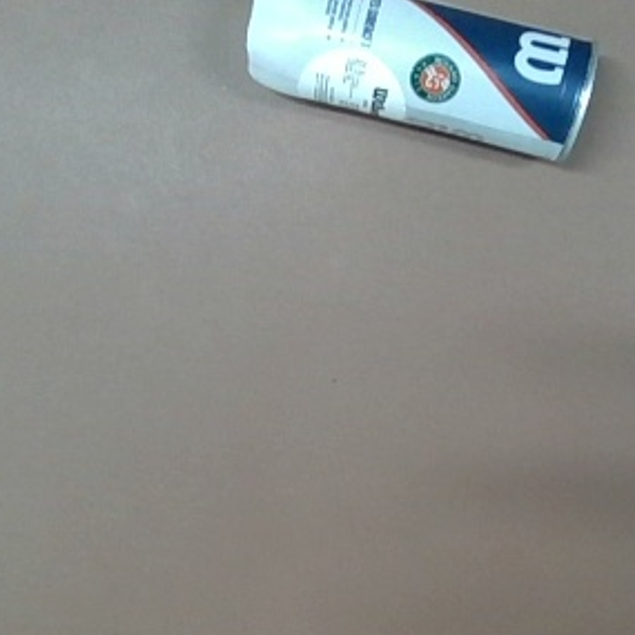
At full length, the can measures close to 20.9 centimetres.
The z-distance from the camera to the can is 51.7 centimetres.
